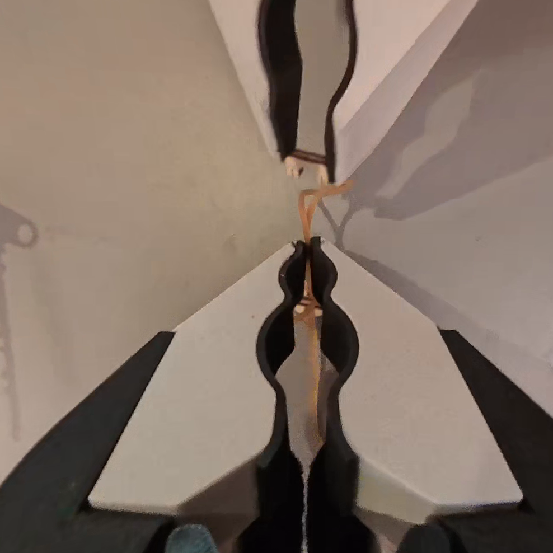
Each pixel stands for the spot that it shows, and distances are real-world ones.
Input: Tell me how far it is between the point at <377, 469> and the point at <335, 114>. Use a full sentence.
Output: The direct distance between the point at <377, 469> and the point at <335, 114> works out to 7.6 cm.
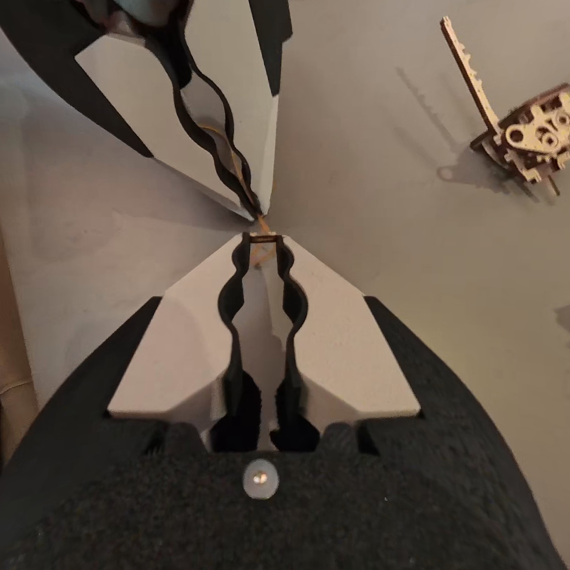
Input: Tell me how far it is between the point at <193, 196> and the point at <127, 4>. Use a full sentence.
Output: The direct distance between the point at <193, 196> and the point at <127, 4> works out to 10.1 cm.
